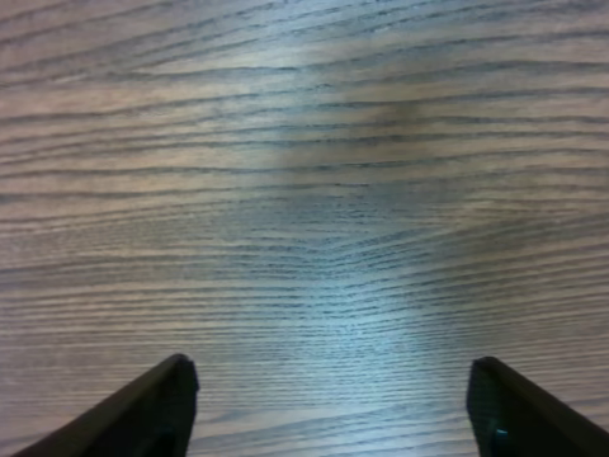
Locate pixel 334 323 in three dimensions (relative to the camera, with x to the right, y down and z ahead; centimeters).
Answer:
(1.3, 4.2, 18.2)

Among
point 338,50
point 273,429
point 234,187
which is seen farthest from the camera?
point 273,429

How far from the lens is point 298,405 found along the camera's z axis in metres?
0.203

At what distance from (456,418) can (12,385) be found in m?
0.227

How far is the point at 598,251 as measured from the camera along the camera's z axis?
6.02 inches

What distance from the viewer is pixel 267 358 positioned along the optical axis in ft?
0.636

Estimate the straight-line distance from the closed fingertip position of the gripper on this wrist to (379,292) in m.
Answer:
0.083

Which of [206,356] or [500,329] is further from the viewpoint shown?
[206,356]

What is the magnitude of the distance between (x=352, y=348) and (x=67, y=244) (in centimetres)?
13.3

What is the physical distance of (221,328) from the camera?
191mm

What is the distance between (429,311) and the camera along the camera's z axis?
0.173 m

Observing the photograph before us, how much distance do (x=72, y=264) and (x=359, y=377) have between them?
13.9 centimetres

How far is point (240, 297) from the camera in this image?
0.600ft

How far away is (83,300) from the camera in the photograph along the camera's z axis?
0.640 ft

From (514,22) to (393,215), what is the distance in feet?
0.251

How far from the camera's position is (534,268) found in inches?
6.26

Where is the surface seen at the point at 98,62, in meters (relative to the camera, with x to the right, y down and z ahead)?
(-0.074, -0.060, 0.153)

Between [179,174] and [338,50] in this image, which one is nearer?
[338,50]

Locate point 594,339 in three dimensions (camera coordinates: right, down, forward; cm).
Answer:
(12.4, 4.8, 16.7)

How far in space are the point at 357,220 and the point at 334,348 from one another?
0.063 metres

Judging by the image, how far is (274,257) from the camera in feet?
0.568

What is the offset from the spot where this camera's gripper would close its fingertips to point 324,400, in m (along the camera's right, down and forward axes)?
(0.004, 0.049, 0.105)

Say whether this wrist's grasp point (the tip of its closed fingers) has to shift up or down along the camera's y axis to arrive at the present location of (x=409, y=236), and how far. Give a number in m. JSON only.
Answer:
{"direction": "up", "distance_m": 0.031}

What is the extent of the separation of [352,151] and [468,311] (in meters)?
0.084

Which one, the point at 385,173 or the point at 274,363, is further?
the point at 274,363

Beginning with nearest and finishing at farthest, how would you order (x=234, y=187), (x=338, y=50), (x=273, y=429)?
(x=338, y=50) → (x=234, y=187) → (x=273, y=429)

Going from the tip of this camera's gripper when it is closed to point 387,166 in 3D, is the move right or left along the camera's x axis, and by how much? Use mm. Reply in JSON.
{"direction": "right", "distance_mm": 25}
